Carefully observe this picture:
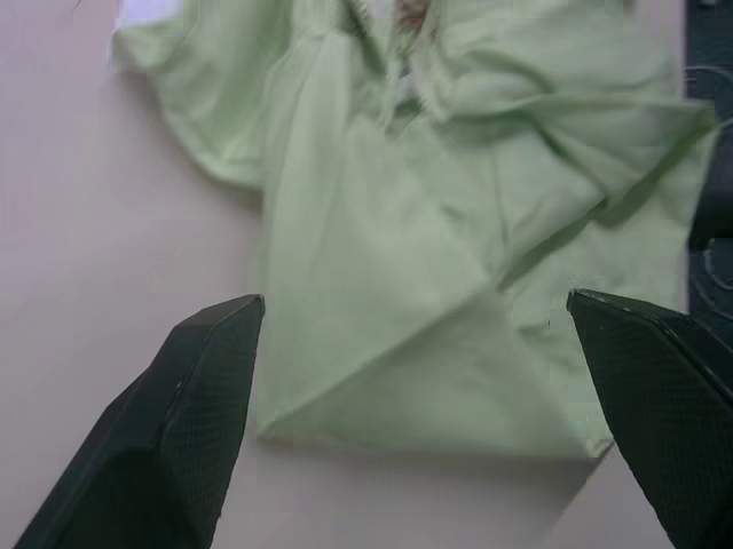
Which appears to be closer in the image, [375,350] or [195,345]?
[195,345]

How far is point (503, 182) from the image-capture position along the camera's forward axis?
8.44 inches

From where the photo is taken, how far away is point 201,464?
66 millimetres

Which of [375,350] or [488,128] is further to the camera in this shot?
[488,128]

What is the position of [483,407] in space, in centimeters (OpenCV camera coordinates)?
(4.2, 4.8, 16.3)

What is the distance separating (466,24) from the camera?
9.57 inches

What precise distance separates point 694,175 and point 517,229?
0.11 meters

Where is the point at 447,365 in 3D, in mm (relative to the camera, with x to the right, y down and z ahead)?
(28, 32, 159)

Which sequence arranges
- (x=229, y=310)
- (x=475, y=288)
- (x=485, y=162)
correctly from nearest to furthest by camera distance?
(x=229, y=310)
(x=475, y=288)
(x=485, y=162)

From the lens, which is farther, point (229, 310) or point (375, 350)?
point (375, 350)

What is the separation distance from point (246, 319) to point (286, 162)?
10.0 cm

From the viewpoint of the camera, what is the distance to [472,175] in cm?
21.7

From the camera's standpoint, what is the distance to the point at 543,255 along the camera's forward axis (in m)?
0.22

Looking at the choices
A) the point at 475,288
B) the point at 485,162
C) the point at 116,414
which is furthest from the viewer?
the point at 485,162

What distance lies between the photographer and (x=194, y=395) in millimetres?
65

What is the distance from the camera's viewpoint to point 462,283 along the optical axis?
0.15m

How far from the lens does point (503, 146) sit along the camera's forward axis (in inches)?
8.81

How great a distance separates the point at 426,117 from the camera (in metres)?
0.22

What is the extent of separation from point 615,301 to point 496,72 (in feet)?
0.60

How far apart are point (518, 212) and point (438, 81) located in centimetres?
8.4

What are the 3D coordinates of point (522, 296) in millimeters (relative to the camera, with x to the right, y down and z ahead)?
(73, 10, 210)

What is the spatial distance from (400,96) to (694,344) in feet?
0.63

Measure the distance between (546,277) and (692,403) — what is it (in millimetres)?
157
